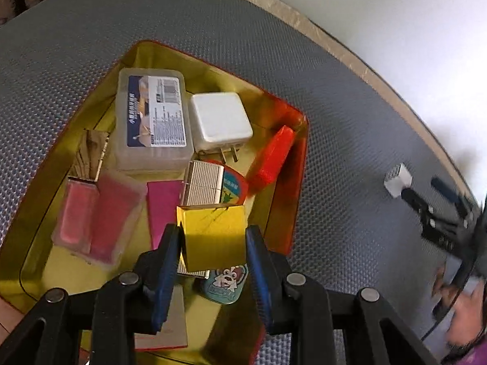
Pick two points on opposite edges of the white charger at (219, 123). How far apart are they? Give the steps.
Real span ≈ 5.2 cm
Endpoints: (190, 125), (249, 122)
Span in pixels = sqrt((249 - 190)^2 + (125 - 122)^2) = 59 px
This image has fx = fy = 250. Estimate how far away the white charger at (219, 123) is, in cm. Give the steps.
Distance from the camera = focal length * real span / span in pixels = 250 * 5.2 / 59 = 22.0 cm
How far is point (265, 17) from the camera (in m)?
0.374
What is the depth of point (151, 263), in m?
0.083
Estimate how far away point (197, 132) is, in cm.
20.6
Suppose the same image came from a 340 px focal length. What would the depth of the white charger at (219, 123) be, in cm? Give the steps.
Distance from the camera = focal length * real span / span in pixels = 340 * 5.2 / 59 = 30.0 cm
